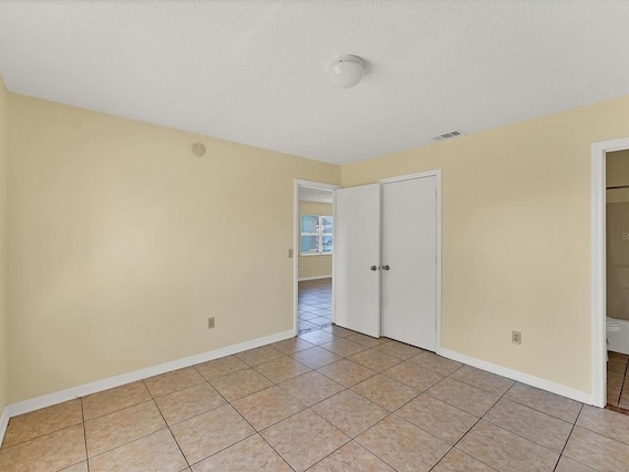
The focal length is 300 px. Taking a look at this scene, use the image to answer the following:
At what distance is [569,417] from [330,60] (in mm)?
3078

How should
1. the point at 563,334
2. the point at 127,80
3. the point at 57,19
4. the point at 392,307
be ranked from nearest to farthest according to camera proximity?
the point at 57,19, the point at 127,80, the point at 563,334, the point at 392,307

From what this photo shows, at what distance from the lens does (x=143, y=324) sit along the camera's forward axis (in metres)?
2.80

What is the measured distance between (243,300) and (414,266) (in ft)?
6.94

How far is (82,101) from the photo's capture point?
2329mm

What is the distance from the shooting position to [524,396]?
2.57 meters

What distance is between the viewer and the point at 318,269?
9044 mm

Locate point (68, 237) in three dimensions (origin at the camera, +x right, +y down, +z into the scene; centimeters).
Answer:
(-204, 1, 240)

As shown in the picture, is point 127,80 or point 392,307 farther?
point 392,307

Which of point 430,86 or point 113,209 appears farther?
point 113,209

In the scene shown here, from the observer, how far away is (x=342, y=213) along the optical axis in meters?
4.42

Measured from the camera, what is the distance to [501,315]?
116 inches

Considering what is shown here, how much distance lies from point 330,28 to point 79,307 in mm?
2813

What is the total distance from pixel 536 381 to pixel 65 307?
13.5ft

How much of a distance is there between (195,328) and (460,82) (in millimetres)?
3242

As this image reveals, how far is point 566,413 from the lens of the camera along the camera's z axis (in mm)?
2318

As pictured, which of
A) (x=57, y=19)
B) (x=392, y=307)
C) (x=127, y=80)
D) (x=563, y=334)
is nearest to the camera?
(x=57, y=19)

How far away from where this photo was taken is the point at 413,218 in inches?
144

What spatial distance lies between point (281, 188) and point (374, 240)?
142 cm

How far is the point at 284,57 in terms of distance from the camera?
5.86 feet

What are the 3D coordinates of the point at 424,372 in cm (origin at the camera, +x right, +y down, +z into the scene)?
(109, 136, 298)

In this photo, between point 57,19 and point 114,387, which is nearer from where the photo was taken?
point 57,19

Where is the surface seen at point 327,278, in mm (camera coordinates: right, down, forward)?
(379, 1311, 9121)
